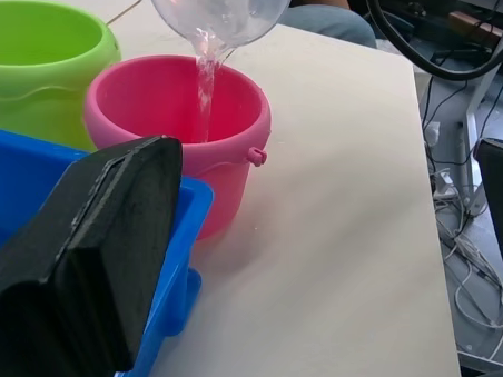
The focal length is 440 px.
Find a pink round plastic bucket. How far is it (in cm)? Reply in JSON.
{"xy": [142, 97], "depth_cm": 29.5}
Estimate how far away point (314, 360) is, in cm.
25.2
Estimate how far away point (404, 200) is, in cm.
38.5
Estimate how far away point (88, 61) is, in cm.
27.0
